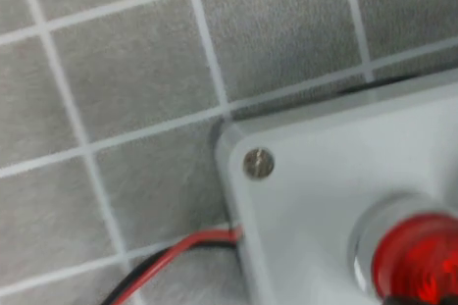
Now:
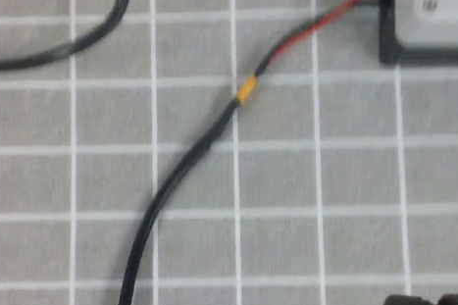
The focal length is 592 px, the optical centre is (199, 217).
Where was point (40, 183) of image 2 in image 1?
out of view
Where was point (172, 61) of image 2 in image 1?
out of view
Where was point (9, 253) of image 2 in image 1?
out of view
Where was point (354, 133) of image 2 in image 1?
out of view
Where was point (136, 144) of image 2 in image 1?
out of view
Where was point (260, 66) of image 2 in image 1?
out of view
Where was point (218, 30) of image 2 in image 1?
out of view
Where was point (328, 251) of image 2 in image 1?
out of view
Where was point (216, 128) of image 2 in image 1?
out of view
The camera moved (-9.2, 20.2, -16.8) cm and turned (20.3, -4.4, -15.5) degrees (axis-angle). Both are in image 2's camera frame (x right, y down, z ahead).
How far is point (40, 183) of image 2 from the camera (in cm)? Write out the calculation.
Match in image 1: out of view, so can't triangulate
Depth ≈ 35.5 cm
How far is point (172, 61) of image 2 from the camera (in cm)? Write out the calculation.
Match in image 1: out of view, so can't triangulate
Depth ≈ 36.2 cm
